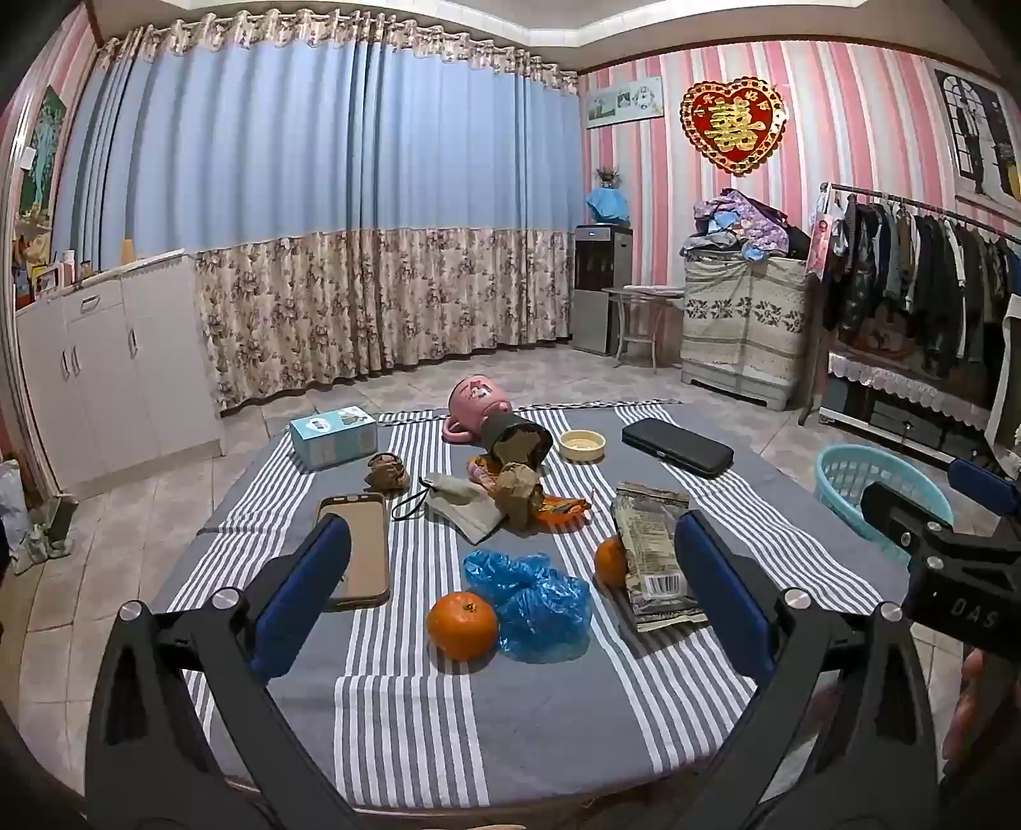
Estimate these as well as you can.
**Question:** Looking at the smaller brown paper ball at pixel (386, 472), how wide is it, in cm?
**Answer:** 4.6 cm

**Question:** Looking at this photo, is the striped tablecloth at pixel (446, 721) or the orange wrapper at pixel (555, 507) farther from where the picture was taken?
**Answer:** the orange wrapper

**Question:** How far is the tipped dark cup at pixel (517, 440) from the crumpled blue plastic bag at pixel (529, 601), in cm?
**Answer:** 23.9 cm

